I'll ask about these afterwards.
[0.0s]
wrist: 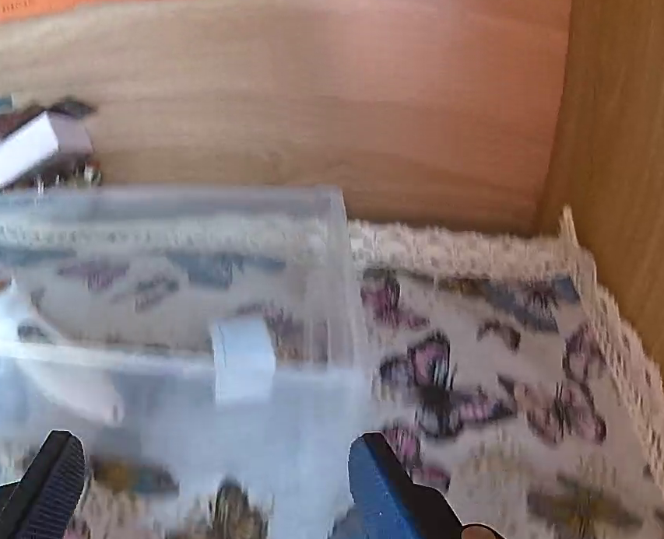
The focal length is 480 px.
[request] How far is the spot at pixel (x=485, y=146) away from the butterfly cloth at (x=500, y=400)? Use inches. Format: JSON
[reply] {"result_in": 9.6}
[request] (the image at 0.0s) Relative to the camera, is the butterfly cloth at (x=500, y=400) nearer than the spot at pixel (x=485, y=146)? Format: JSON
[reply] {"result": true}
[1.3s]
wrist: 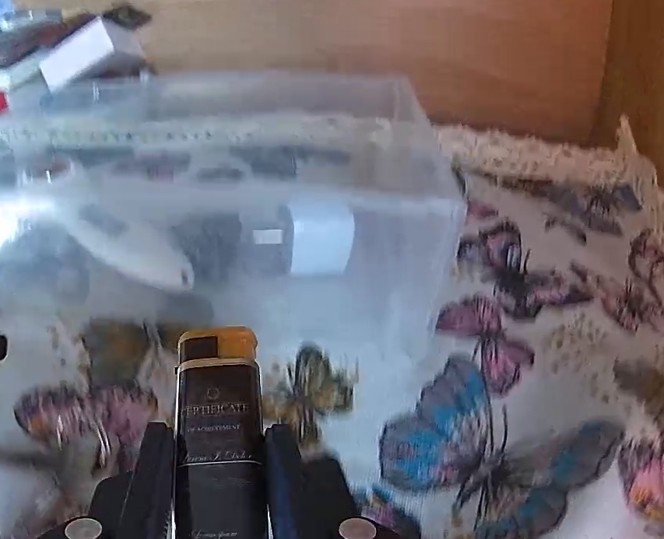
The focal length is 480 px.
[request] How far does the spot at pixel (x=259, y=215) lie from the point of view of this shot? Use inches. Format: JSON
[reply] {"result_in": 6.5}
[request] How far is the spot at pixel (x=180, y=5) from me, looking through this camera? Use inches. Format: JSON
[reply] {"result_in": 14.7}
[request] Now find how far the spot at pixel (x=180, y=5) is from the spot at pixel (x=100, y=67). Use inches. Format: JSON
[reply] {"result_in": 3.8}
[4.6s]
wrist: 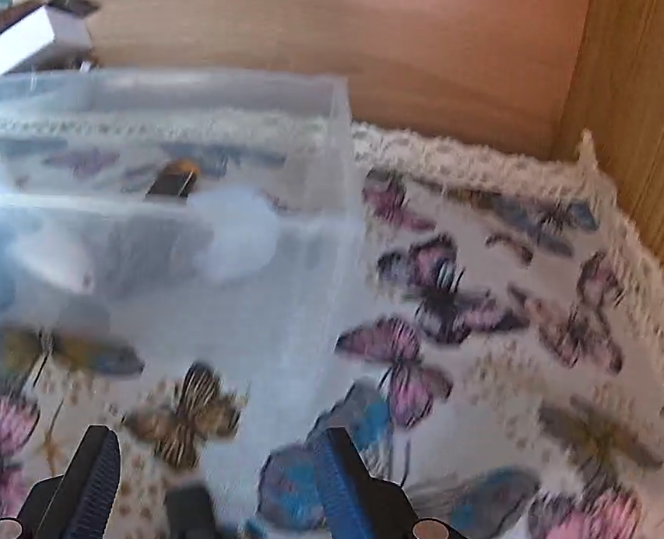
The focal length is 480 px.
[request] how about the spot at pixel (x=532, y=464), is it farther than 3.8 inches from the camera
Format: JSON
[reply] {"result": true}
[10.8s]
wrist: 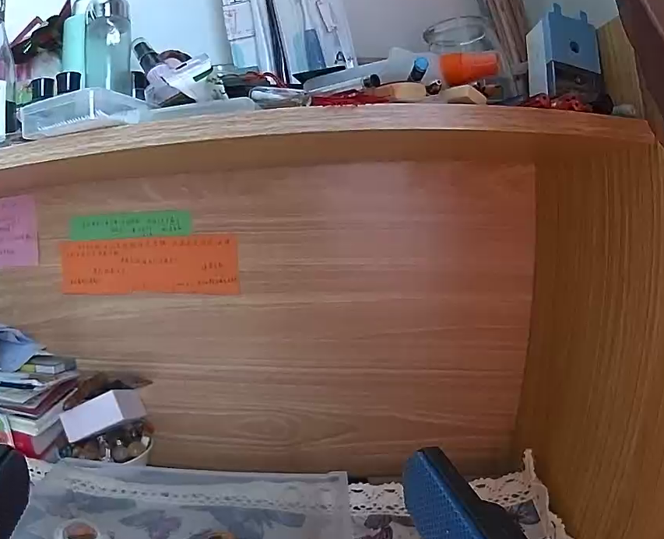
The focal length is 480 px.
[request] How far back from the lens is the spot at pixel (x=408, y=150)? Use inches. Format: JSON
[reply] {"result_in": 14.7}
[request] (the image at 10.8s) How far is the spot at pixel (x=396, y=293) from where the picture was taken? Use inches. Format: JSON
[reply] {"result_in": 19.3}
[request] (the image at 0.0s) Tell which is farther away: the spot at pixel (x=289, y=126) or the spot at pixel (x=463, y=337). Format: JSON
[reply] {"result": "spot at pixel (x=289, y=126)"}
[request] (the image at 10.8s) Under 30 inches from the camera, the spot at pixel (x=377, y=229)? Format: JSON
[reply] {"result": true}
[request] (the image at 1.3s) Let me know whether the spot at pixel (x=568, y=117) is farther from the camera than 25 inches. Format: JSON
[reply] {"result": false}
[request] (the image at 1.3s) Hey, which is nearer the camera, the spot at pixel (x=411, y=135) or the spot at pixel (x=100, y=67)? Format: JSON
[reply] {"result": "spot at pixel (x=411, y=135)"}
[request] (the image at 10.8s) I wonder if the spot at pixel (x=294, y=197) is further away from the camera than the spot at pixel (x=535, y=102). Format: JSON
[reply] {"result": true}
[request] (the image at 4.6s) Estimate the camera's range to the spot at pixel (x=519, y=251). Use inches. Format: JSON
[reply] {"result_in": 11.1}
